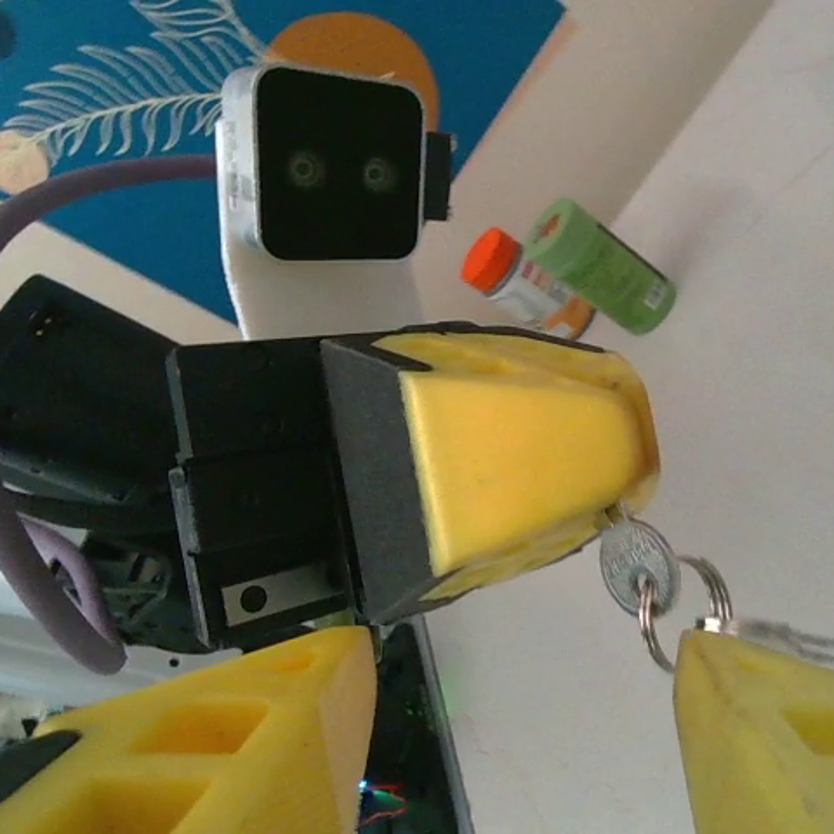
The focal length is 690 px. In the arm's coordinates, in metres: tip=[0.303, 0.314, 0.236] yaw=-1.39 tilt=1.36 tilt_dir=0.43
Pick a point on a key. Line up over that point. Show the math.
Key: at (635, 567)
Going straight down, the gripper lands: right of the picture
Gap right in the picture ≈ 0.004 m
Gap up in the picture ≈ 0.022 m
Picture right, in the arm's axes = (cos(yaw), sin(yaw)) = (cos(-1.39), sin(-1.39)) = (0.180, -0.984)
Picture up, in the arm's axes = (-sin(yaw), cos(yaw)) = (0.984, 0.180)
Move = gap right · picture right + gap up · picture up = 0.004 · (0.180, -0.984) + 0.022 · (0.984, 0.180) = (0.022, 0.000) m
New position = tip + move = (0.303, 0.314) + (0.022, 0.000) = (0.325, 0.314) m
Length of the move = √(0.022² + 0.000²) = 0.022 m
Lined up before the move (within 0.02 m)? 0.022 ≥ 0.02, so no
